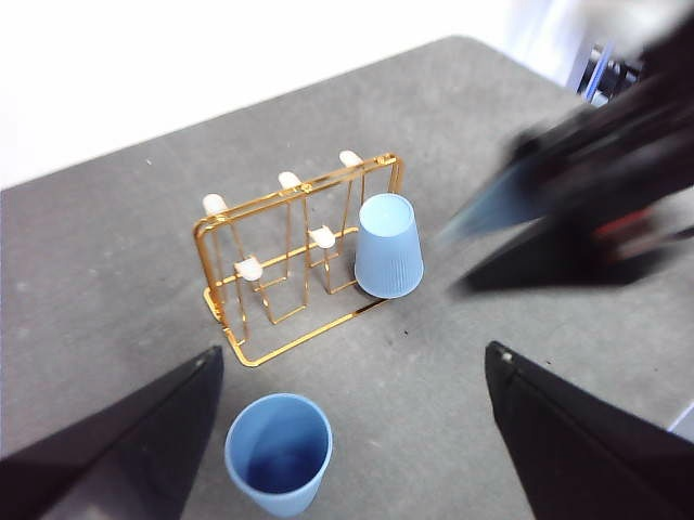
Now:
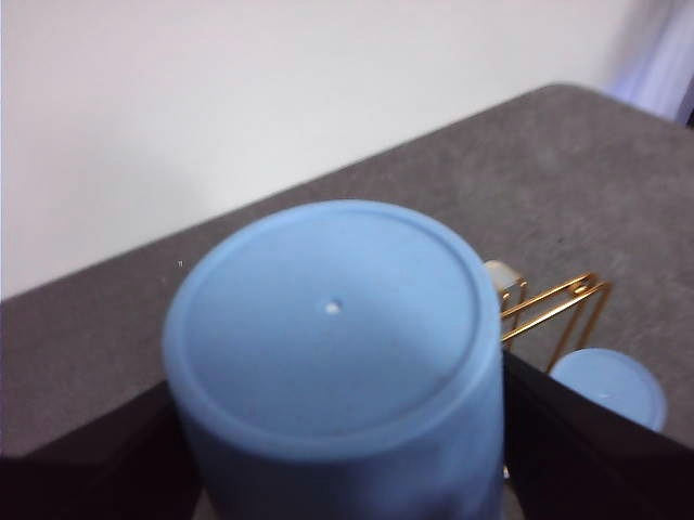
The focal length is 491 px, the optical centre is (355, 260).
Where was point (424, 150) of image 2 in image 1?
[340, 85]
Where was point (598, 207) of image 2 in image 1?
[458, 133]
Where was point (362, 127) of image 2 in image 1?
[290, 64]
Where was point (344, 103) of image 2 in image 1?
[274, 44]
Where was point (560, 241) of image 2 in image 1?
[425, 155]
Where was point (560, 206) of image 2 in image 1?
[432, 131]
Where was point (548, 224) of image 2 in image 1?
[420, 144]
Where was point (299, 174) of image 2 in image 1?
[240, 100]
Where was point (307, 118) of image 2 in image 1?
[245, 55]
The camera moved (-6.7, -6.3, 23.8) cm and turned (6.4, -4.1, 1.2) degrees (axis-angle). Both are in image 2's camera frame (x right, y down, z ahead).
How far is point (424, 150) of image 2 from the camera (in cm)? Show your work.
Match in image 1: (340, 85)
Lens distortion: small
Corrected for the turn = (340, 85) rotated by (-6.4, 4.1, -1.2) degrees = (372, 145)
Disparity in x = 372 - 424 = -52 px
Pixels from centre = 372 - 355 = 17 px
Depth = (focal length · move right - pixels from centre · move ahead) / disparity = (491 · (-6.7) - 17 · 23.8) / (-52) = (-3289.7 - 404.6) / (-52) = -3694.3 / (-52) = 71.0 cm
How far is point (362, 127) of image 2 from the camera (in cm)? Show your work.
Match in image 1: (290, 64)
Lens distortion: small
Corrected for the turn = (290, 64) rotated by (-6.4, 4.1, -1.2) degrees = (324, 127)
Disparity in x = 324 - 362 = -38 px
Pixels from centre = 324 - 355 = -31 px
Depth = (focal length · move right - pixels from centre · move ahead) / disparity = (491 · (-6.7) - (-31) · 23.8) / (-38) = (-3289.7 - (-737.8)) / (-38) = -2551.9 / (-38) = 67.2 cm
